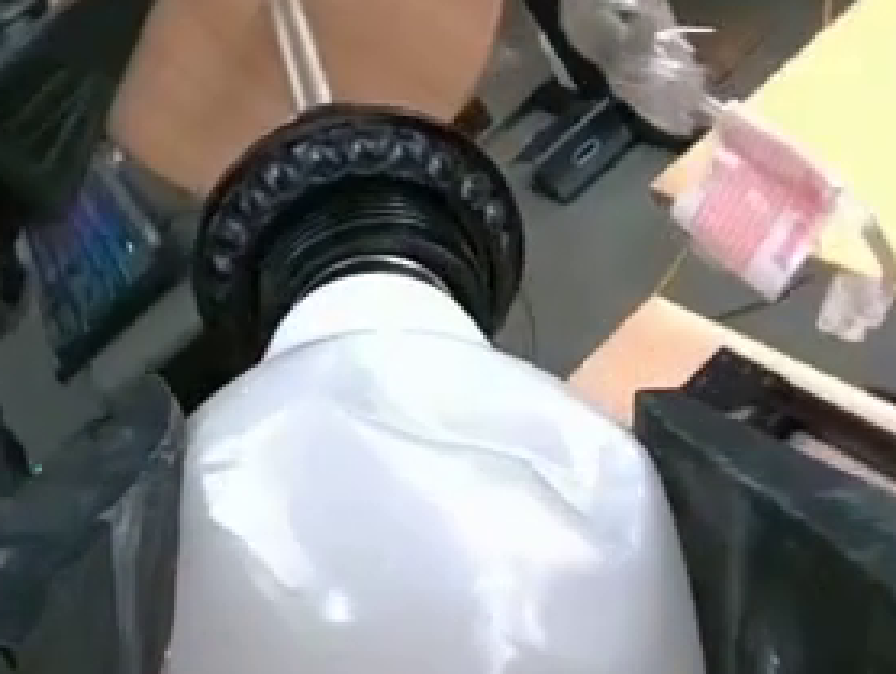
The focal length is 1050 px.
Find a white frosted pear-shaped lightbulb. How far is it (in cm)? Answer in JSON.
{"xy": [414, 559], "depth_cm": 9.2}
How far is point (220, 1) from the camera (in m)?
0.32
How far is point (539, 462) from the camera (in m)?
0.10
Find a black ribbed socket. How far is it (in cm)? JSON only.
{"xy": [352, 220], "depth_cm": 14.7}
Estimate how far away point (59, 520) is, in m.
0.08
